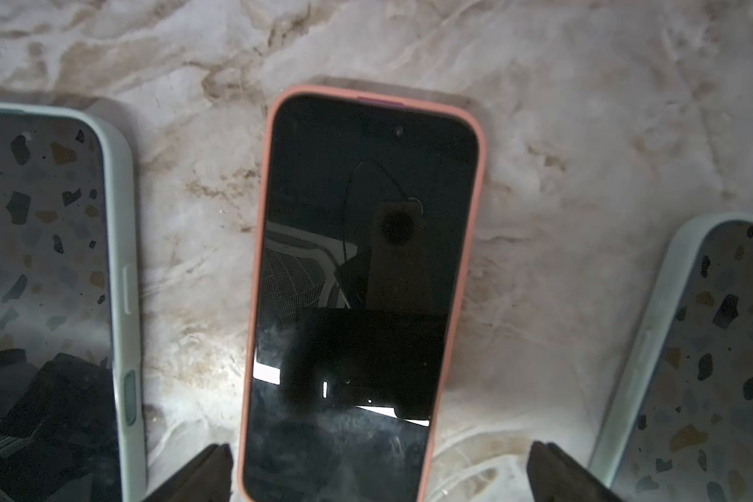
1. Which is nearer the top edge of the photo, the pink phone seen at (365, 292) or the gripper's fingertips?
the pink phone seen at (365, 292)
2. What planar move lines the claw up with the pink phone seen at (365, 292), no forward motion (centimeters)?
0.8 cm left, 3.4 cm up
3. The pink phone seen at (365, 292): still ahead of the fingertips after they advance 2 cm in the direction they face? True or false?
true
